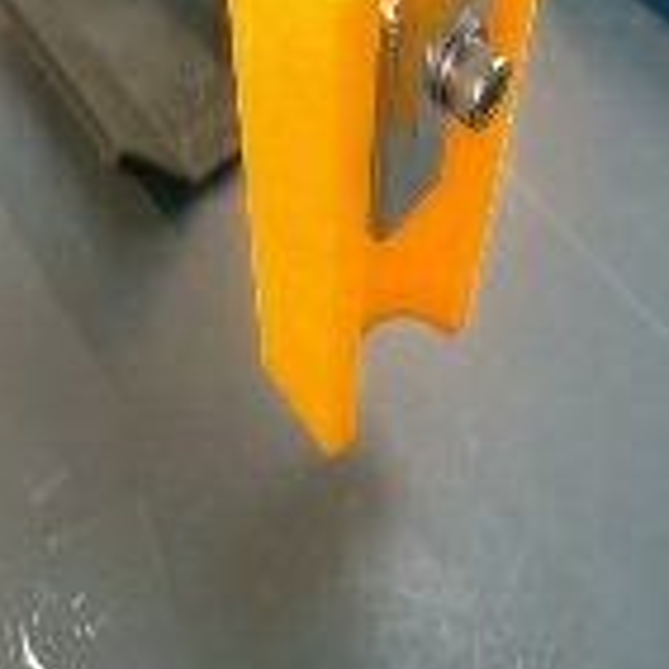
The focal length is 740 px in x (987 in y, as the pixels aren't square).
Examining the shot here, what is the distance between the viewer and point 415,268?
180 millimetres

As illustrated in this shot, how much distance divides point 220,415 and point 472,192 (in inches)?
4.22

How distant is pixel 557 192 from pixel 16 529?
211 mm

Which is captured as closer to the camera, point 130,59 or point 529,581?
point 529,581

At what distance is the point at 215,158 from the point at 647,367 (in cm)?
16.3

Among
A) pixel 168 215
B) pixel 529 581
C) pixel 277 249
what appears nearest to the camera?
pixel 277 249

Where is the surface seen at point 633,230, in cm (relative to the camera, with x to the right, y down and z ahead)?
(11.3, -3.0, 28.3)

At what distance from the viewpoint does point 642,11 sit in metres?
0.337

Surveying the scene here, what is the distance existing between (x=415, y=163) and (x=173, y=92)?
0.574 feet

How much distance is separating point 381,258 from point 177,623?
0.100 m

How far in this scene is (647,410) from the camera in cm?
25.1

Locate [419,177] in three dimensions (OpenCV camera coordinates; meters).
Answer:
(0.016, -0.022, 0.140)

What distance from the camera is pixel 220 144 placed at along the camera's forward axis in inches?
10.85

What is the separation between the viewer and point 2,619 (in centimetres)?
20.7

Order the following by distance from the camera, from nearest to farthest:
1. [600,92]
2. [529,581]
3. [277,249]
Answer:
1. [277,249]
2. [529,581]
3. [600,92]

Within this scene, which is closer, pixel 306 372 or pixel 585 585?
pixel 306 372

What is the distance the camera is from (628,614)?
222mm

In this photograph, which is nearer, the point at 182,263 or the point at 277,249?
the point at 277,249

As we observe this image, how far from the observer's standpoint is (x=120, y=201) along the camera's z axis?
0.270m

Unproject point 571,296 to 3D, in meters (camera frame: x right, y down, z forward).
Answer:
(0.085, -0.011, 0.268)

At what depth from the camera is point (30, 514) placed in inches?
8.65

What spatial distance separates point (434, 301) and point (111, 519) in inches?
4.28

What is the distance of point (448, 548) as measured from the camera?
0.741 ft
